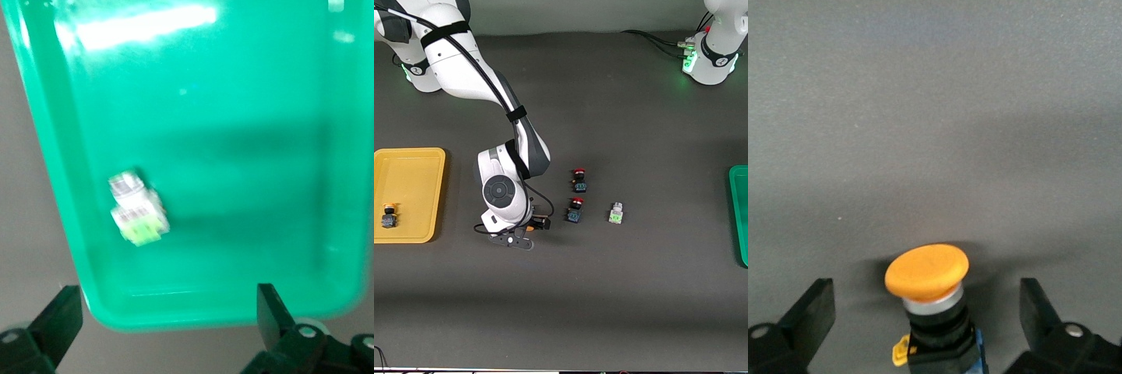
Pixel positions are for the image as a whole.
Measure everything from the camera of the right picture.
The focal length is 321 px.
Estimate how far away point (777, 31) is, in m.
0.147
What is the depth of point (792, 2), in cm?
14.4
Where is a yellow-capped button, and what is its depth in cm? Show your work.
Position in the image: (926, 296)
Edges: (885, 285), (969, 262)
Size in pixels = √((969 − 885)² + (285 − 262)²) = 87 px
True size ≈ 4.0 cm
Distance from the camera = focal length × true size ÷ size in pixels = 321 × 4.0 ÷ 87 = 14.8 cm
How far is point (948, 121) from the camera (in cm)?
15.3
